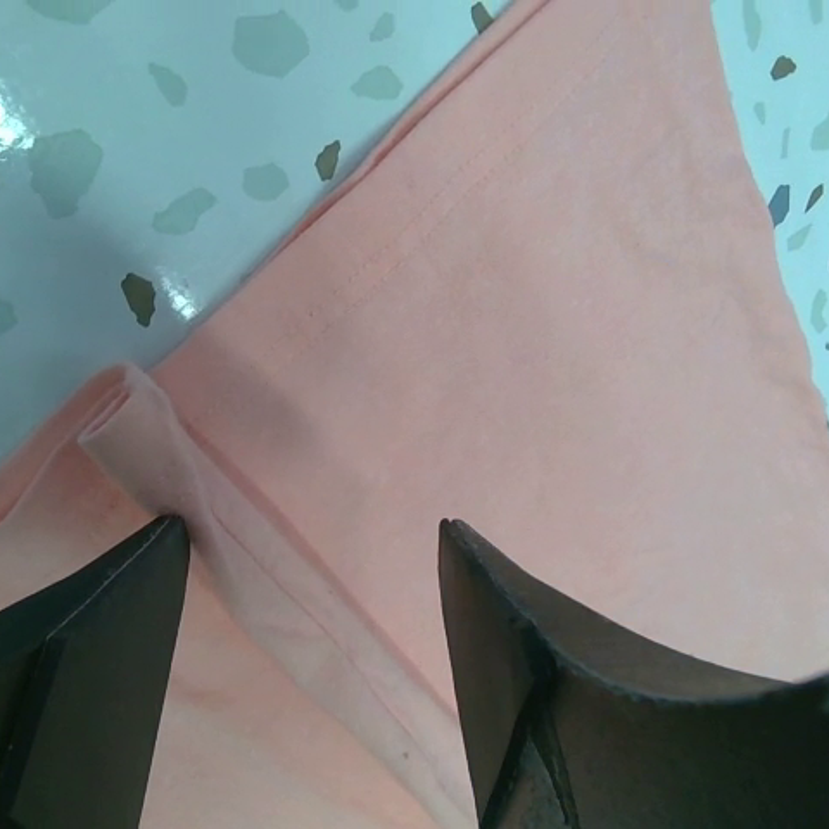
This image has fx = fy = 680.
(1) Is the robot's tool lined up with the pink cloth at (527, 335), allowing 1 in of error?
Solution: No
